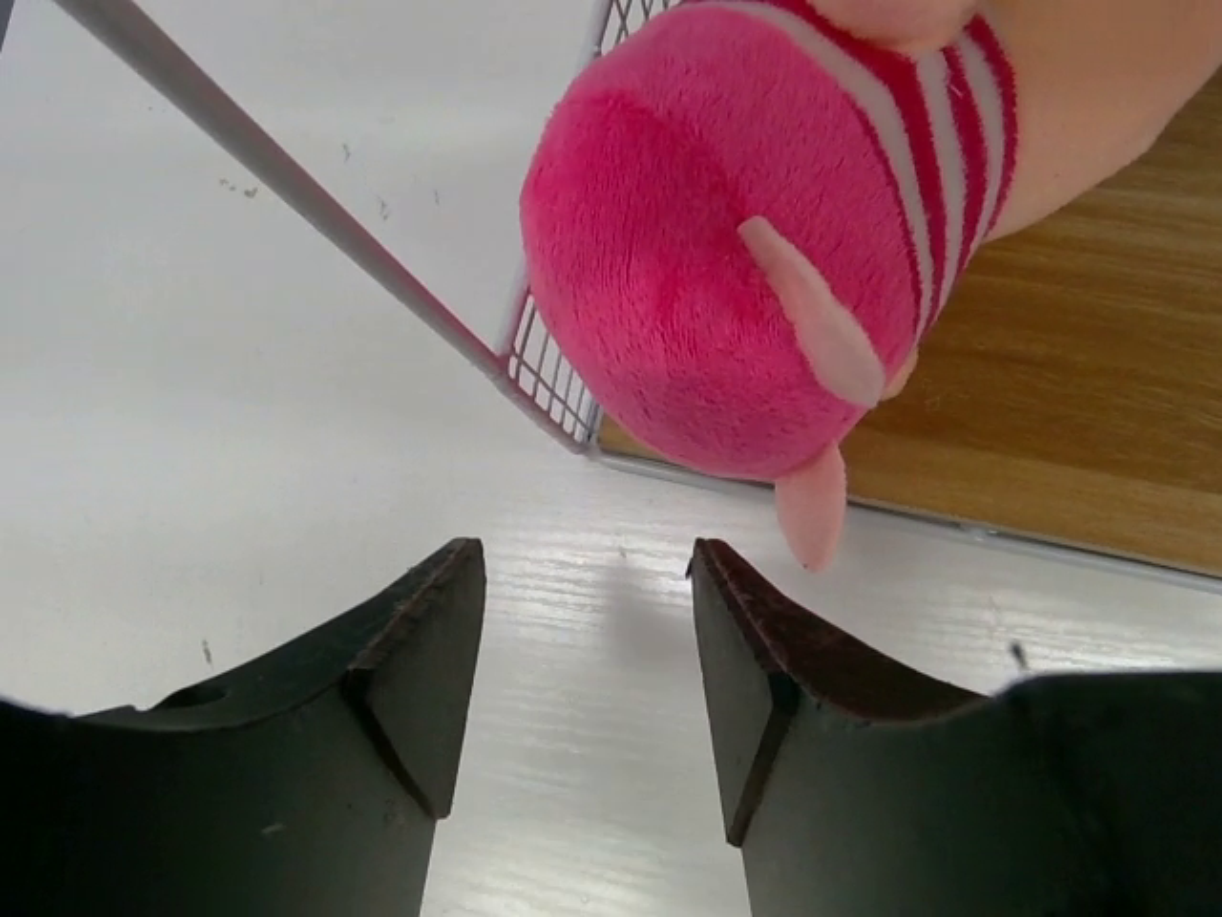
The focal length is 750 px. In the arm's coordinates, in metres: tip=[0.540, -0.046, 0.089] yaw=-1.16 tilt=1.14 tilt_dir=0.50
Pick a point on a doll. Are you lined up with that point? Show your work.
Doll: at (760, 191)
Where the gripper would land if it went straight down: (640, 581)
Error right in the image ~ 0.036 m
Error up in the image ~ 0.039 m
Image right, in the arm's axes = (cos(yaw), sin(yaw)) = (cos(-1.16), sin(-1.16)) = (0.399, -0.917)
Image up, in the arm's axes = (-sin(yaw), cos(yaw)) = (0.917, 0.399)
Move = error right * image right + error up * image up = 0.036 * (0.399, -0.917) + 0.039 * (0.917, 0.399) = (0.050, -0.017) m
Target = tip + move = (0.540, -0.046) + (0.050, -0.017) = (0.590, -0.063) m
Distance to move = sqrt(0.050**2 + (-0.017)**2) = 0.053 m
Lined up (within 0.02 m)? 0.053 >= 0.02, so no
